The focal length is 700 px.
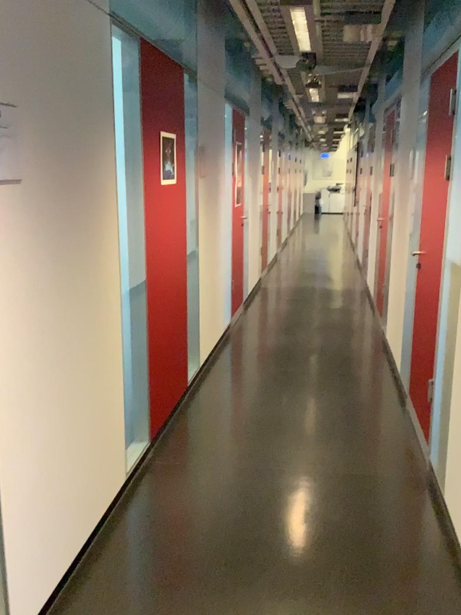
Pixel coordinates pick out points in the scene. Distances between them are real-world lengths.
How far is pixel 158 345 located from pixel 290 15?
1.92 m

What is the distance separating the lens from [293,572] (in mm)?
2721

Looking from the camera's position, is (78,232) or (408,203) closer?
(78,232)

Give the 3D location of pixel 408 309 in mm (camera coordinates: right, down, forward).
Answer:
(1150, 9, 4496)

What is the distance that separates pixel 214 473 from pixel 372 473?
32.8 inches

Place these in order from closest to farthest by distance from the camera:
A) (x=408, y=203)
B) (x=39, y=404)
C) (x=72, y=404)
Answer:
(x=39, y=404) < (x=72, y=404) < (x=408, y=203)

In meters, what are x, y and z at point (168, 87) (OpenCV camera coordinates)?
(-0.36, -1.28, 4.16)

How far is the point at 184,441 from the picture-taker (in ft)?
13.6

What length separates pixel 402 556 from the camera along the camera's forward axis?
2830 mm

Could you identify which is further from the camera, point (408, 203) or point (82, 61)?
point (408, 203)

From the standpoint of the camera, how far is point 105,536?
3007 mm

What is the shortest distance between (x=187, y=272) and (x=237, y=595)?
98.1 inches

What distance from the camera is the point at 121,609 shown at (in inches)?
98.0

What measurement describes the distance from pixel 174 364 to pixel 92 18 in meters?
2.26

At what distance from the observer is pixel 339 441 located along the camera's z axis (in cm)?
410

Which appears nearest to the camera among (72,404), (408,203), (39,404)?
(39,404)

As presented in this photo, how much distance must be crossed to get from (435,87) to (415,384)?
1.77 metres

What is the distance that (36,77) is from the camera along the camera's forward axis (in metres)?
2.23

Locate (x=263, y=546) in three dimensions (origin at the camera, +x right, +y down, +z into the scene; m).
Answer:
(0.14, 1.01, 2.93)

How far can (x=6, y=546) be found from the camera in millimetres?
2098

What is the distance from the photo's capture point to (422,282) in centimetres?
431

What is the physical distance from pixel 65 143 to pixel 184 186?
200cm
